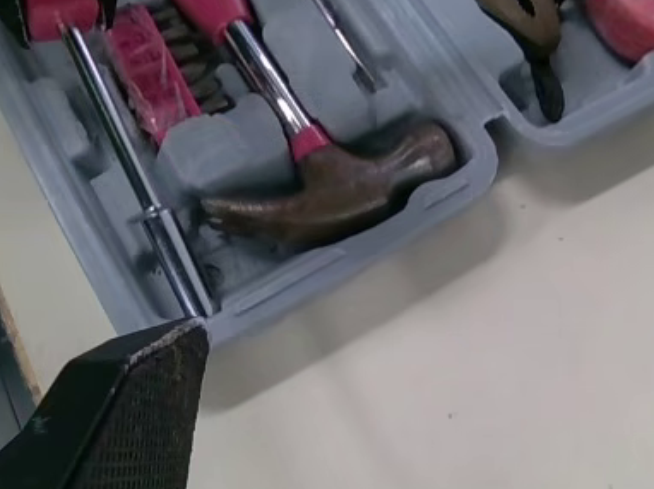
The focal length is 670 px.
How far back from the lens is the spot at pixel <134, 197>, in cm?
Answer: 19.7
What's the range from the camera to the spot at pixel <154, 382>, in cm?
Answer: 8.1
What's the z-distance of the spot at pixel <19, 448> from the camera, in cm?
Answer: 6.4
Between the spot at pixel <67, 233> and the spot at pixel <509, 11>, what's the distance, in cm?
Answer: 14.8
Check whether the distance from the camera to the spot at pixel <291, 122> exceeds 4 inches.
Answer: Yes
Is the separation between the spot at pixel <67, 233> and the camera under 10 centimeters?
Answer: No
